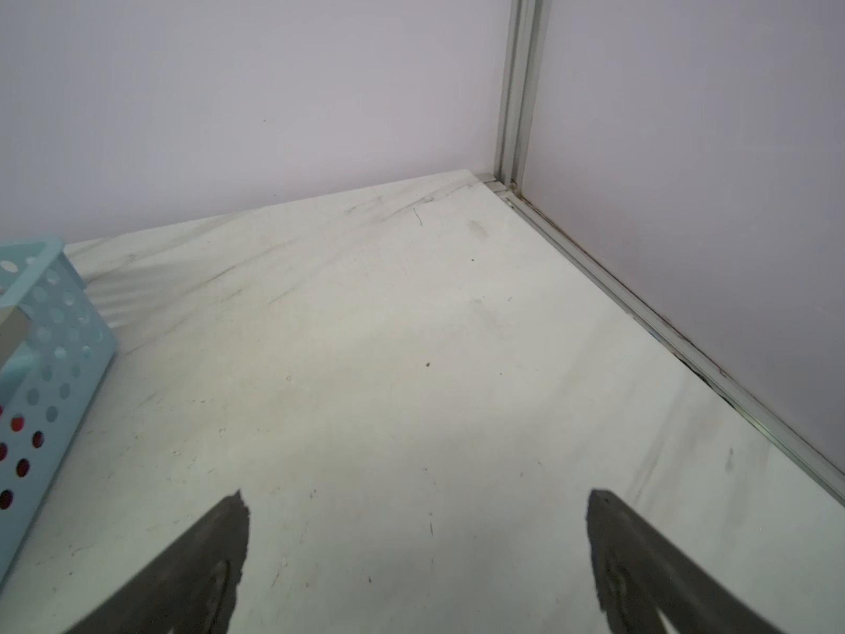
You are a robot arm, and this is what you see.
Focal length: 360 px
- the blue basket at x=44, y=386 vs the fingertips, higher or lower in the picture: higher
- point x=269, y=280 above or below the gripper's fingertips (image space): above
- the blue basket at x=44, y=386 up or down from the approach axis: down
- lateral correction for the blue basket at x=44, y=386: left
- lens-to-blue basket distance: 19.5 centimetres
